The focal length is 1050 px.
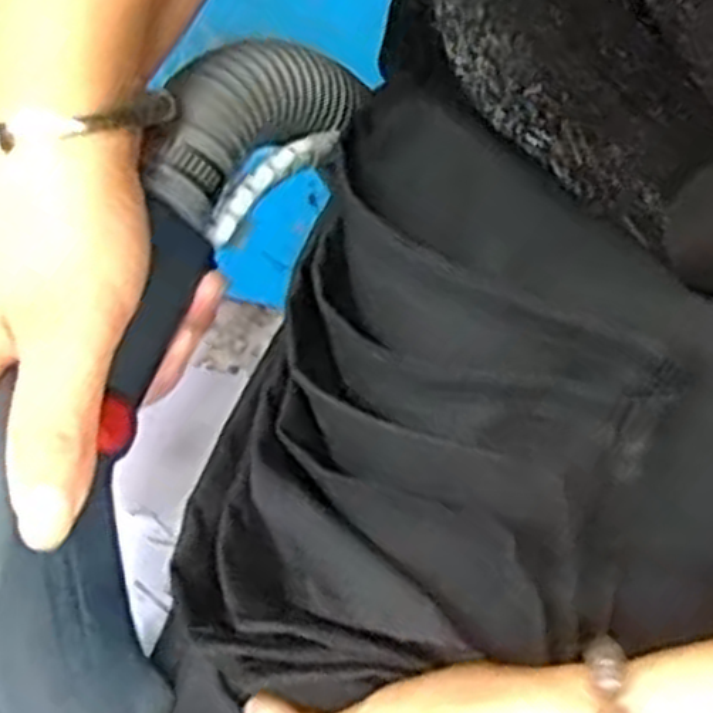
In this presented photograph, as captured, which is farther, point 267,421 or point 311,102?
point 311,102

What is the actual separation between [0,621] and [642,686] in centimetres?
16.8

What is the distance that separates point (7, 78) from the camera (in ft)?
0.950

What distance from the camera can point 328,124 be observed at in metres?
0.379

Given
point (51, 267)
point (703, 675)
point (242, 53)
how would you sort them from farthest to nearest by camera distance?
point (242, 53)
point (51, 267)
point (703, 675)

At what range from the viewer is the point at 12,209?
0.280m

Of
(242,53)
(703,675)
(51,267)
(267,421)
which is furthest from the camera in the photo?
(242,53)

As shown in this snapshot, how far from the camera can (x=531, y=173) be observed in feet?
1.130

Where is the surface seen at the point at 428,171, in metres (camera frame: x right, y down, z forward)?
(0.024, -0.062, 0.349)

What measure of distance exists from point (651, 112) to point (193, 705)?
0.221 m

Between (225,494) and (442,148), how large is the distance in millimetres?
135

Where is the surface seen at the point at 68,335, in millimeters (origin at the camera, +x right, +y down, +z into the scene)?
(-76, -6, 282)

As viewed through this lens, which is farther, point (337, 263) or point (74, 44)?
point (337, 263)

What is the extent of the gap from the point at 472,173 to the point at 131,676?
0.190m

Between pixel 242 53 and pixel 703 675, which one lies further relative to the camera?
pixel 242 53

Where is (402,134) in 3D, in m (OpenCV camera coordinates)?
(0.016, -0.076, 0.355)

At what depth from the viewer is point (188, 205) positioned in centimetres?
33.3

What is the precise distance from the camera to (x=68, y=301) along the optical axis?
0.924ft

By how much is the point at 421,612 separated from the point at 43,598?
105 millimetres

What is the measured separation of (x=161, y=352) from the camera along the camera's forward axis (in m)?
0.331

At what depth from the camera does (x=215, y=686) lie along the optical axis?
1.082 ft

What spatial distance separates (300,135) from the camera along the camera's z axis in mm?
372
